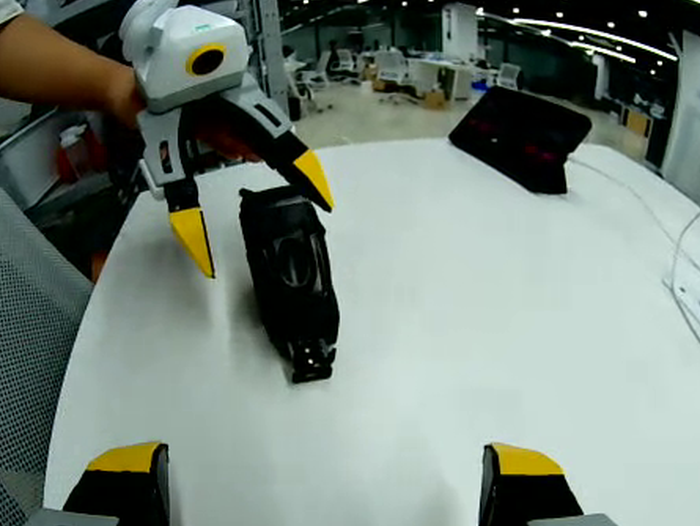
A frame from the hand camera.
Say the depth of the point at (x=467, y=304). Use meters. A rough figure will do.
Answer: 0.23 meters
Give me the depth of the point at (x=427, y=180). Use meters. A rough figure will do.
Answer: 0.41 meters
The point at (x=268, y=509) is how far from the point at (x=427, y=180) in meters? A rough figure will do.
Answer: 0.39 meters
